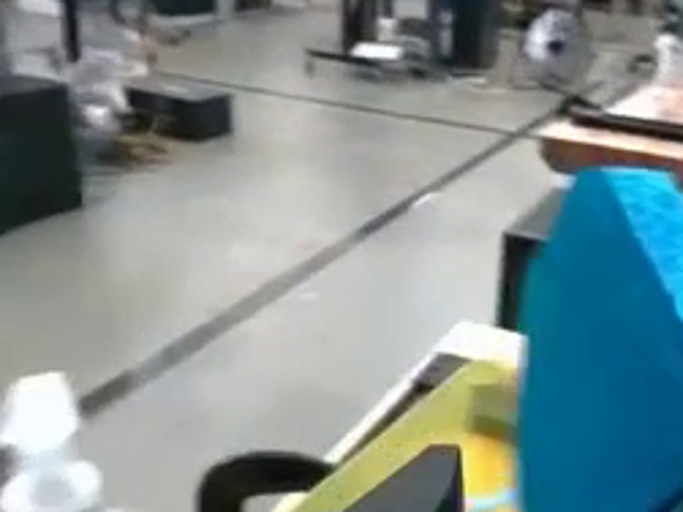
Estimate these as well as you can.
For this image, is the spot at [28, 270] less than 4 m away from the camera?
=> yes
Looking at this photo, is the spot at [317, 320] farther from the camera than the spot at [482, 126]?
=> no
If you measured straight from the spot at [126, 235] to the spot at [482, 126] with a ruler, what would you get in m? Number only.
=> 2.2
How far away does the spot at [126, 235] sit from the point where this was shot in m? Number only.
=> 3.4
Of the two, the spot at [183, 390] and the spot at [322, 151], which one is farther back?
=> spot at [322, 151]
